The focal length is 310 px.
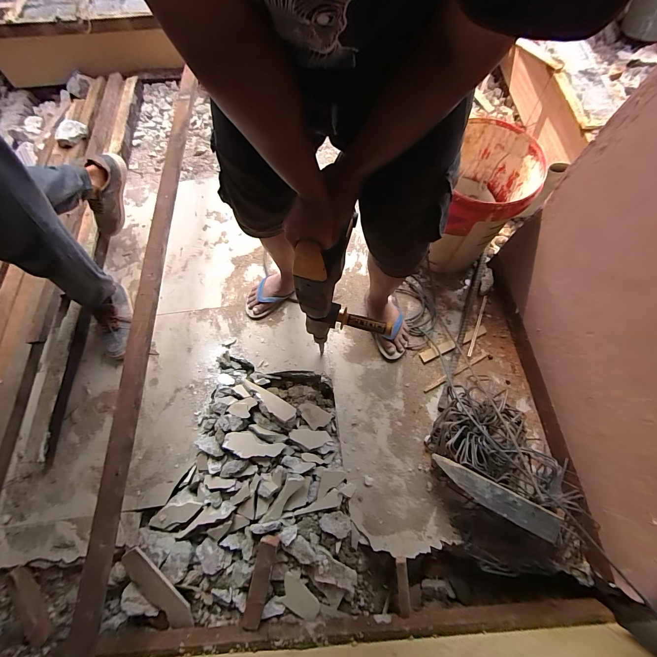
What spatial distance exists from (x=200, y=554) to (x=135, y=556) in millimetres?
174

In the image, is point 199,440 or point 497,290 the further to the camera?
point 497,290

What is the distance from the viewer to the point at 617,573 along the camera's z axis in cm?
72.7

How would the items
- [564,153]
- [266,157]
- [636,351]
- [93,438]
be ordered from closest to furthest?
[266,157] → [636,351] → [93,438] → [564,153]

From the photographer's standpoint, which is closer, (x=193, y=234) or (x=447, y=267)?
(x=447, y=267)

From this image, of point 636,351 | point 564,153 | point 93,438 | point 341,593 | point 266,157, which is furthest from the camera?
point 564,153

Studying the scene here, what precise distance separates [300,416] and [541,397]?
74.6cm

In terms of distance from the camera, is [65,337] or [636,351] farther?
[65,337]

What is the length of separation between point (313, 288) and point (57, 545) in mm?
1049

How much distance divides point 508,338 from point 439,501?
56.7cm

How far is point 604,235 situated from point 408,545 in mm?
919

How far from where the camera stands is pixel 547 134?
128.6 centimetres

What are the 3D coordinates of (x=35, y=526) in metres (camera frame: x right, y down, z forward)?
(-0.852, 0.576, 0.895)

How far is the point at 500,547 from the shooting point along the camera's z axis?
0.830 metres

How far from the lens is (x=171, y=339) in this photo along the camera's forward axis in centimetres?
107.6

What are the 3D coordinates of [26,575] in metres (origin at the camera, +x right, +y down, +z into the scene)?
(-0.843, 0.689, 0.860)

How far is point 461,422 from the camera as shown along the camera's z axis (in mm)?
901

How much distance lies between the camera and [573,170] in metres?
0.734

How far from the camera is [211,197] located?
1297mm

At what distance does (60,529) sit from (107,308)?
0.658 metres

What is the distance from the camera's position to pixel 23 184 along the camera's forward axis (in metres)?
0.602

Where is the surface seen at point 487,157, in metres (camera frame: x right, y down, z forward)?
(0.493, -0.529, 0.953)

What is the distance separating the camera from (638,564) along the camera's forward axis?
67.3 cm
